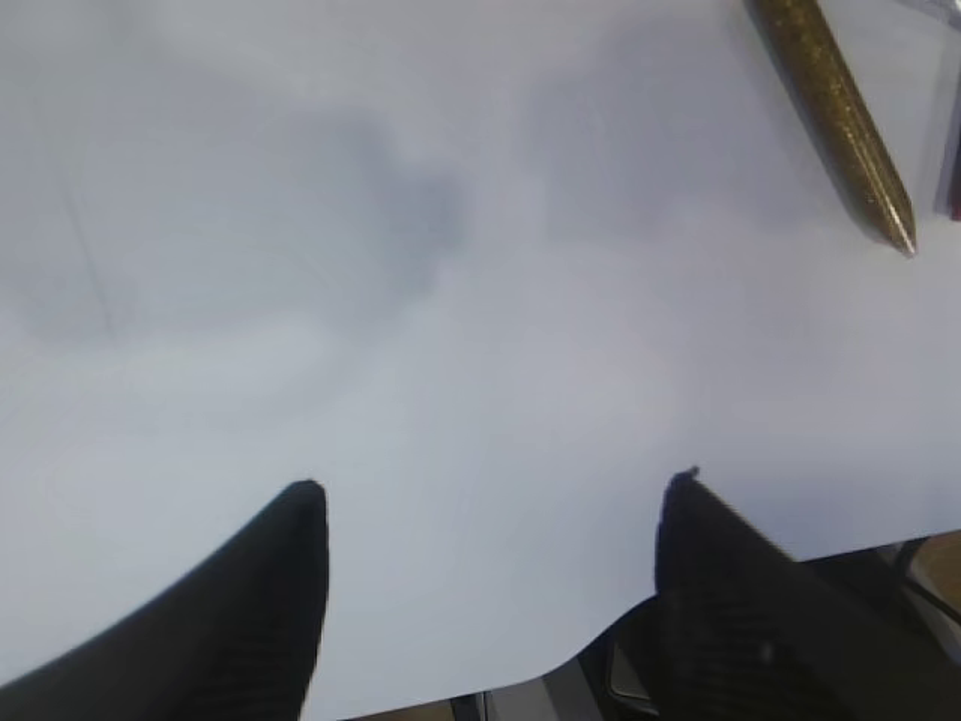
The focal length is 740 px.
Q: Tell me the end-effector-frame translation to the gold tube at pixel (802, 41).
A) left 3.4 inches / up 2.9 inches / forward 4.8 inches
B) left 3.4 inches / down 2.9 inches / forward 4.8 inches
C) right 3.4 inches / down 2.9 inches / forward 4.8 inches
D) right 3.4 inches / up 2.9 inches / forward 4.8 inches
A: D)
